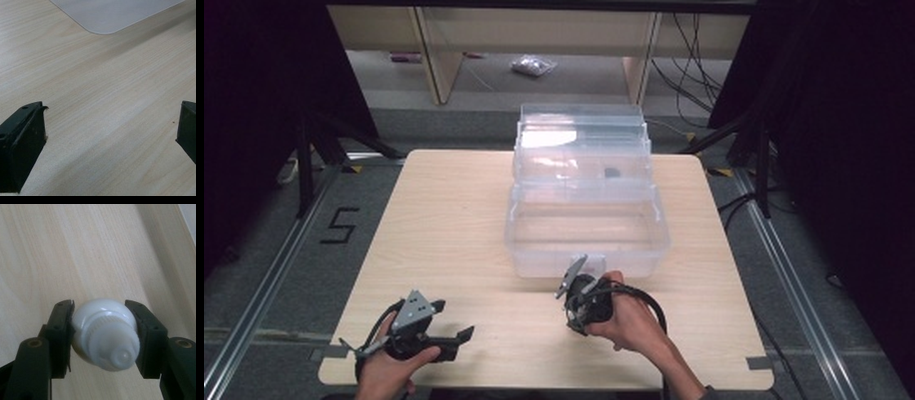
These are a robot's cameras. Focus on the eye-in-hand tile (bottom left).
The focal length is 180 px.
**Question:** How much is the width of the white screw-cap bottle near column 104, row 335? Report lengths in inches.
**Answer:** ~1.1 in

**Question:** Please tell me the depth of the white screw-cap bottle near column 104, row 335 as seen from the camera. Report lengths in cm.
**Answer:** ~7.2 cm

